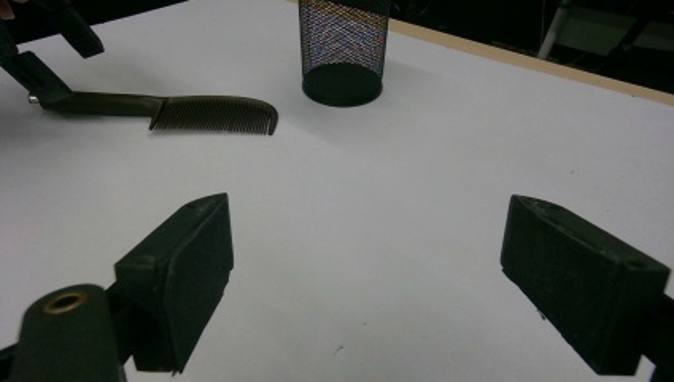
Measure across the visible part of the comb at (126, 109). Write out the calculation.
Actual size ≈ 21.5 cm
Endpoints: (41, 106), (276, 116)
Size in pixels = √((276 - 41)² + (116 - 106)²) = 235 px
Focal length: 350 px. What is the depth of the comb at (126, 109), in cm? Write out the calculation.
Distance from the camera = focal length × actual size / size in pixels = 350 × 21.5 / 235 = 32.0 cm
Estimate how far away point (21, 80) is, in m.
0.284
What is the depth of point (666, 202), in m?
0.248
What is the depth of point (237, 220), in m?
0.232
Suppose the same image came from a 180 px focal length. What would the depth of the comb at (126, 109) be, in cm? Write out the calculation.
Distance from the camera = focal length × actual size / size in pixels = 180 × 21.5 / 235 = 16.5 cm
